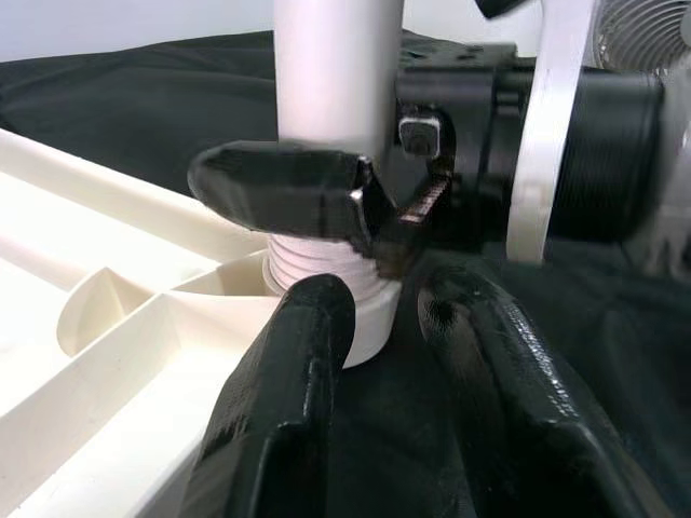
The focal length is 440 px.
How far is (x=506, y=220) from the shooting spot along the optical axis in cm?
11.3

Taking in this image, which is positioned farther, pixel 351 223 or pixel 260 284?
pixel 260 284

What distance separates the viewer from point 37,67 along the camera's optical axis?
443mm

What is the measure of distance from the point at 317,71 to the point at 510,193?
0.06 meters

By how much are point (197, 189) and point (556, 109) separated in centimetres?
9.4

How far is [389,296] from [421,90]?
0.08 meters

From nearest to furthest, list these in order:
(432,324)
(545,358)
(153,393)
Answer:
(545,358)
(432,324)
(153,393)

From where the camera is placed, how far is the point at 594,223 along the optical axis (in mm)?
107

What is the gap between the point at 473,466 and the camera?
67mm

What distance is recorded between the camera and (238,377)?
0.07 m

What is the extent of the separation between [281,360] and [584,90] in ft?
0.30

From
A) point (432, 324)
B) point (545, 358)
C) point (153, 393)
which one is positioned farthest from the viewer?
point (153, 393)

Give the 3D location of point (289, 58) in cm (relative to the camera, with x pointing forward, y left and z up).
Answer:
(12.1, 1.6, 5.5)

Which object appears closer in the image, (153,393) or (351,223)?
(351,223)

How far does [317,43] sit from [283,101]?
2.1cm

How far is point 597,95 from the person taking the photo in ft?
0.33

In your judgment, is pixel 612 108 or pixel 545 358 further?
pixel 612 108

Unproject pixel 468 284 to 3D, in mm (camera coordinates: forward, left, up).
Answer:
(86, -23, -5)

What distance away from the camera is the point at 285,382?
62 millimetres

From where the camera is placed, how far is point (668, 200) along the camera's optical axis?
9.6 cm

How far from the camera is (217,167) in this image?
0.12 m

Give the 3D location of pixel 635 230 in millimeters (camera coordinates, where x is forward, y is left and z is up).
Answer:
(104, -68, 7)
